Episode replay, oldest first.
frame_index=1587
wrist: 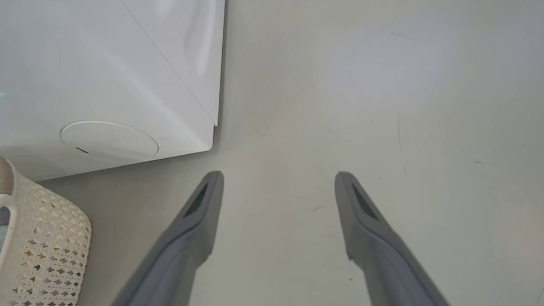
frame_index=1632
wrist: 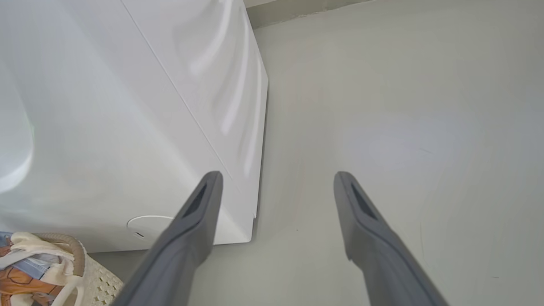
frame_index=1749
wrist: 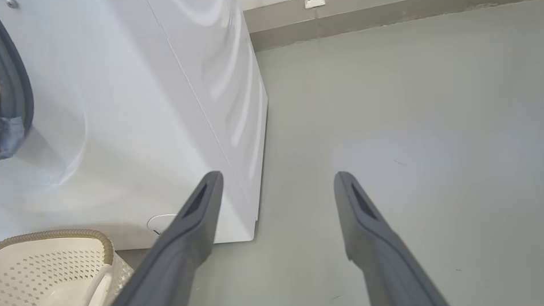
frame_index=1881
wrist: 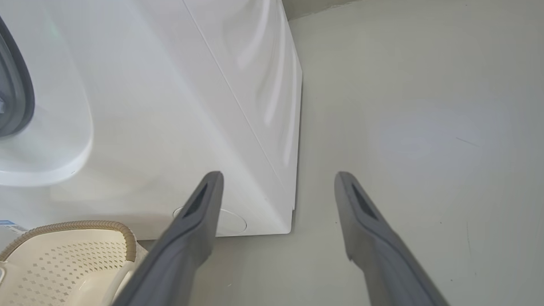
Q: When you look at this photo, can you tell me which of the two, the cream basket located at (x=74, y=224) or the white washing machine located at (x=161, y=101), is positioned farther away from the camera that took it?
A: the cream basket
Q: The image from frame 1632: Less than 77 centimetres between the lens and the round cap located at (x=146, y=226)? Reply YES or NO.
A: YES
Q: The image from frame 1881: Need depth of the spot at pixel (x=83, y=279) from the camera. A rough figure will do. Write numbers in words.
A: fifty-three centimetres
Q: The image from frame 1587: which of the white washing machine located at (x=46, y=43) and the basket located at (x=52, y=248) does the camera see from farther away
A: the basket
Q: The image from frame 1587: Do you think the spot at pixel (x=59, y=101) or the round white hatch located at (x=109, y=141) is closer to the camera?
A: the spot at pixel (x=59, y=101)
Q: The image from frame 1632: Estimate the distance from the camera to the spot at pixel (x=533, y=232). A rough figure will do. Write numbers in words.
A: thirty-three centimetres
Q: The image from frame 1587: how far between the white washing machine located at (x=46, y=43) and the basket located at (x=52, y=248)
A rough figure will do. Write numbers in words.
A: twenty-four centimetres
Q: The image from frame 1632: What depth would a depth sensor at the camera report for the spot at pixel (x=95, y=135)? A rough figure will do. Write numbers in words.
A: twenty-four centimetres
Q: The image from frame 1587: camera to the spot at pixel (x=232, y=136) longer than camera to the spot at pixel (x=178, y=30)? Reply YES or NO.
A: YES
